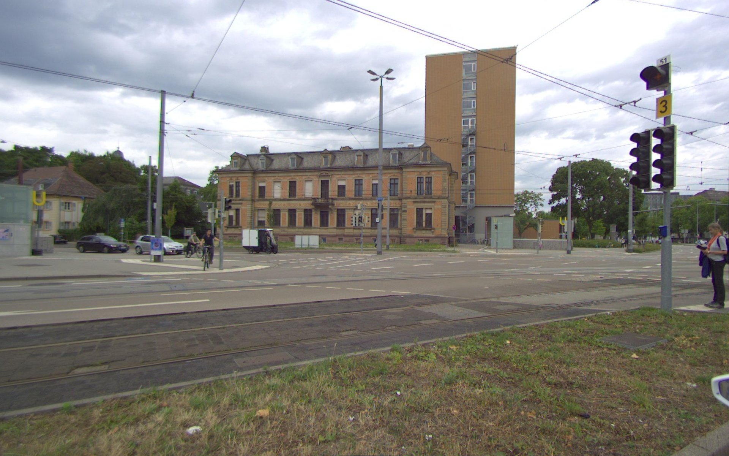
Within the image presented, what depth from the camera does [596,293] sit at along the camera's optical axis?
10.0m

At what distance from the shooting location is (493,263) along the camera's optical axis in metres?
20.2

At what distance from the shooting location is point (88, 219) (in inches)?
2241

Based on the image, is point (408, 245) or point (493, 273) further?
point (408, 245)

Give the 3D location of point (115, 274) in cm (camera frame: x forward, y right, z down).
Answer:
(1368, -919, 153)

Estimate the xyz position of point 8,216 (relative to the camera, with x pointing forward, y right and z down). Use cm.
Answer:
(2220, -2130, -84)

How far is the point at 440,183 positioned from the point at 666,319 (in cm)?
4483

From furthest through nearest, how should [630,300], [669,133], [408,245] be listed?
[408,245] > [630,300] > [669,133]

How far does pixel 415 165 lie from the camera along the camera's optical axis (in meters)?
51.3

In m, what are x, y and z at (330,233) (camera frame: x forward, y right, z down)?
(55.06, -5.47, 0.45)

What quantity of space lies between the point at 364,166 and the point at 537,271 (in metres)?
39.6

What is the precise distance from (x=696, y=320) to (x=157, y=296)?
1063 centimetres

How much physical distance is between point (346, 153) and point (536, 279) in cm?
4686

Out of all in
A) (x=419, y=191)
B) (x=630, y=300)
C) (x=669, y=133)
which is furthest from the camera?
(x=419, y=191)

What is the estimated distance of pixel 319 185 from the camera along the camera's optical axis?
55.9 metres

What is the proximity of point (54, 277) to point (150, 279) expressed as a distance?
3.26m

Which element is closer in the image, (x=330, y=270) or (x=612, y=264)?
(x=330, y=270)

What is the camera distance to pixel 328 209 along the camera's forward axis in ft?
181

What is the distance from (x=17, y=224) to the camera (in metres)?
21.6

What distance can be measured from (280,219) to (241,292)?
48912mm

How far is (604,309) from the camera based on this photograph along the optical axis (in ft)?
23.6

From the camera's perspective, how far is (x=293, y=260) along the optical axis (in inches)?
861

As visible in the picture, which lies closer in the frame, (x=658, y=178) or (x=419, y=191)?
(x=658, y=178)
